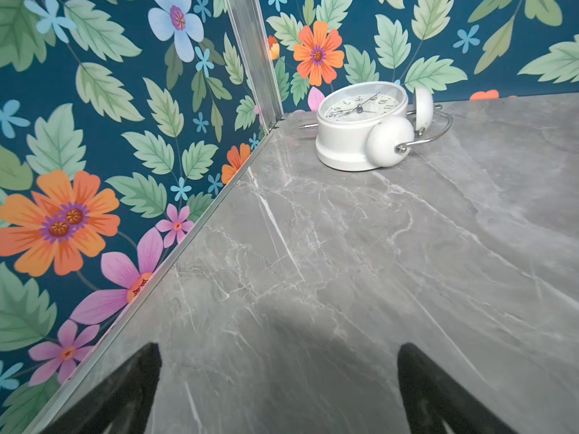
Pixel 429,63 has a depth from the camera of 36.1 cm.
Of pixel 300,148 and pixel 336,349, the more remote from the camera is pixel 300,148.
The actual distance between pixel 307,418 and pixel 429,63 is close to 43.3 cm.
Pixel 329,92 appears at a camera distance of 44.9 cm.
The camera's distance to pixel 307,418 comes out to 14.5 cm.
From the lens, pixel 545,29 is about 29.9 cm away.
Seen from the camera, pixel 24,118 lies at a depth of 20.6 cm.
